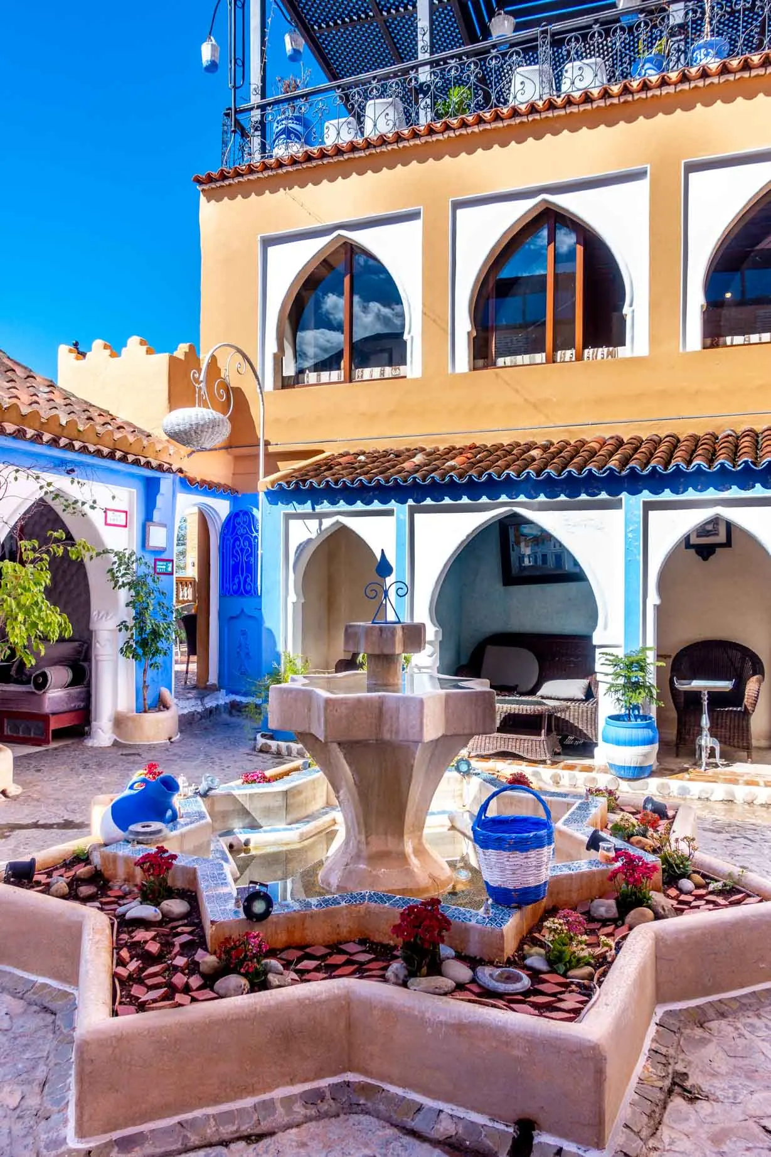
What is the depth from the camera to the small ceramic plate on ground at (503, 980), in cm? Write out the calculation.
Opposite edges: (474, 978), (531, 982)
Actual span across the view ~ 24.2 cm
Span in pixels = sqrt((531 - 474)**2 + (982 - 978)**2) = 57 px
Focal length ~ 790 px
Distance = focal length * actual span / span in pixels = 790 * 24.2 / 57 = 335.4 cm
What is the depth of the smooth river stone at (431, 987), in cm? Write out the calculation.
Opposite edges: (407, 986), (455, 986)
Actual span across the view ~ 19.8 cm
Span in pixels = 455 - 407 = 48 px
Distance = focal length * actual span / span in pixels = 790 * 19.8 / 48 = 325.9 cm
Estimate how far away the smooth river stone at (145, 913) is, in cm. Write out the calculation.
Opposite edges: (124, 914), (162, 916)
Actual span across the view ~ 19.0 cm
Span in pixels = sqrt((162 - 124)**2 + (916 - 914)**2) = 38 px
Distance = focal length * actual span / span in pixels = 790 * 19.0 / 38 = 395.0 cm
